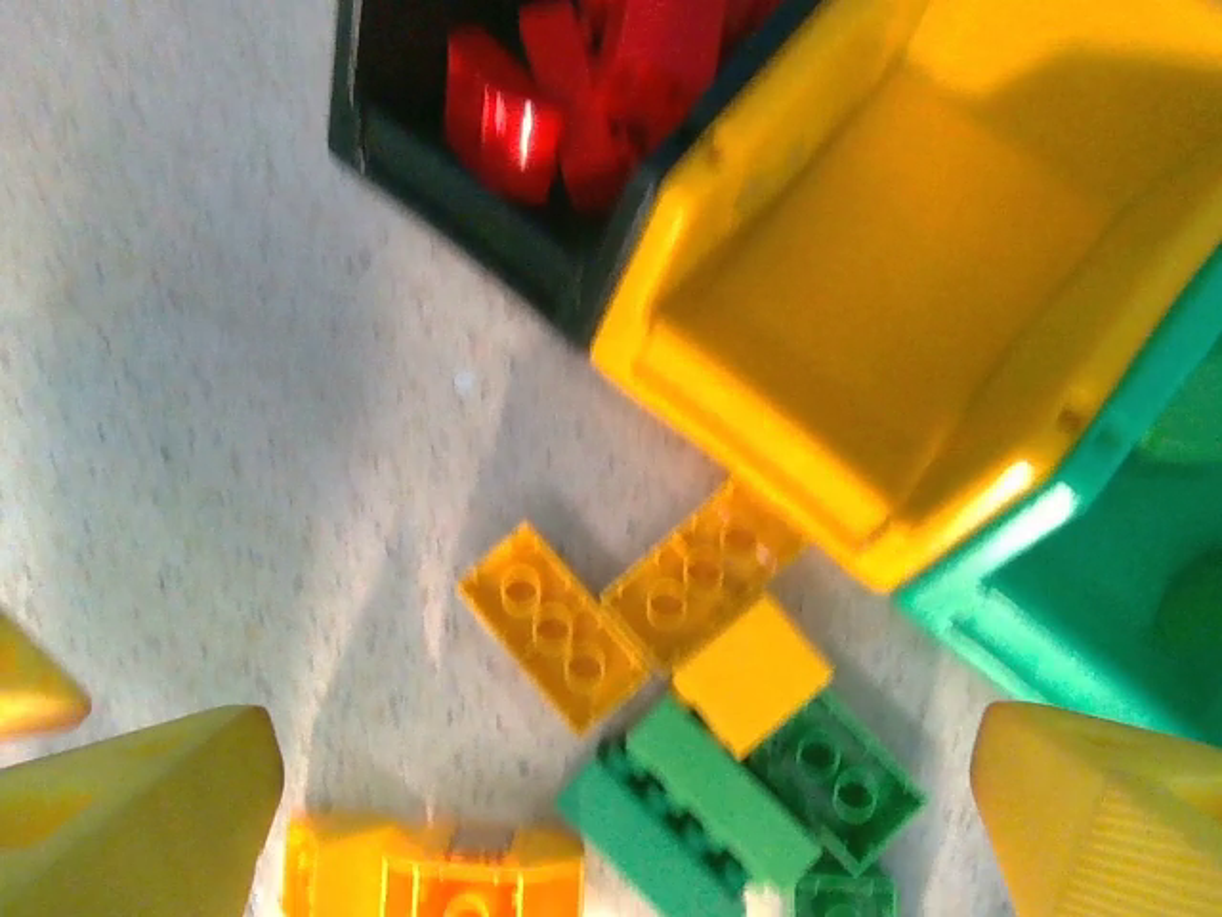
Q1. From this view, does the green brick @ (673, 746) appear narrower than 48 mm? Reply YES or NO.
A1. YES.

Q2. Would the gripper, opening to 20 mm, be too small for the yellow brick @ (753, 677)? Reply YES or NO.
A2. YES.

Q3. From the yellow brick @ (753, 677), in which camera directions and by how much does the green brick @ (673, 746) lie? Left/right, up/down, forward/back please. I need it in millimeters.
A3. 24 mm left, 21 mm down, 1 mm back.

